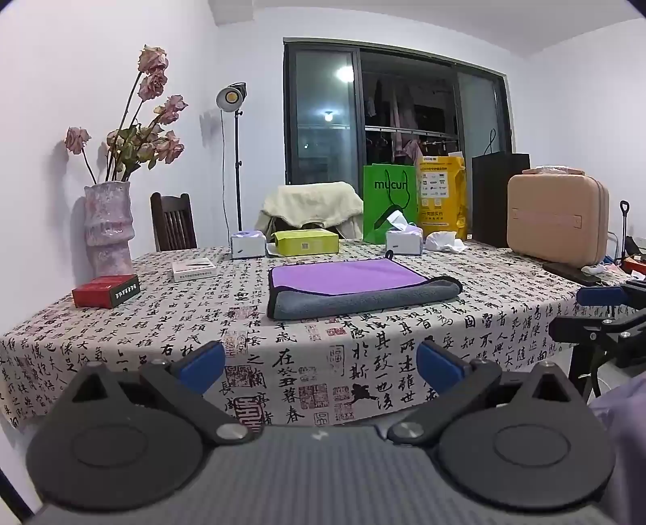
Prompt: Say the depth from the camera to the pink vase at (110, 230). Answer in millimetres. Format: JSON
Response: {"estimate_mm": 577}

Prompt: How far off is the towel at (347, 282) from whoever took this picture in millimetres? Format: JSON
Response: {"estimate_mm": 545}

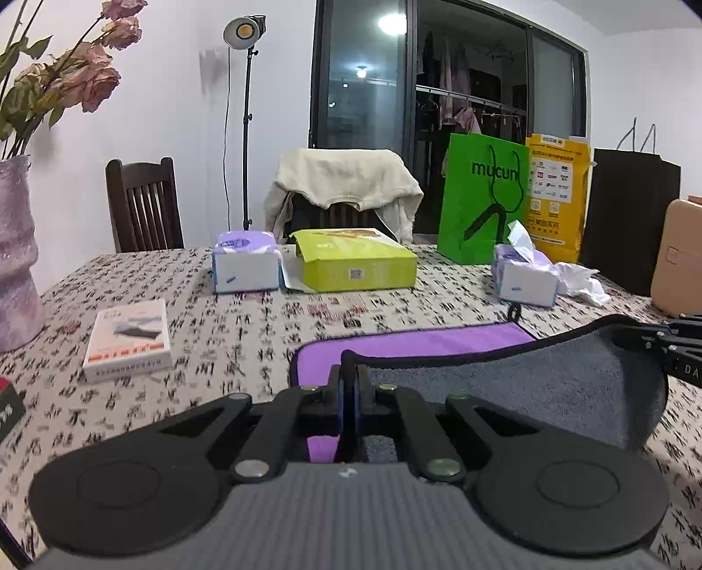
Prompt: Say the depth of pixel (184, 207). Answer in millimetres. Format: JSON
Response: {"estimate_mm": 1275}

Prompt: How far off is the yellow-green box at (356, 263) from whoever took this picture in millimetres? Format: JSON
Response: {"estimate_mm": 471}

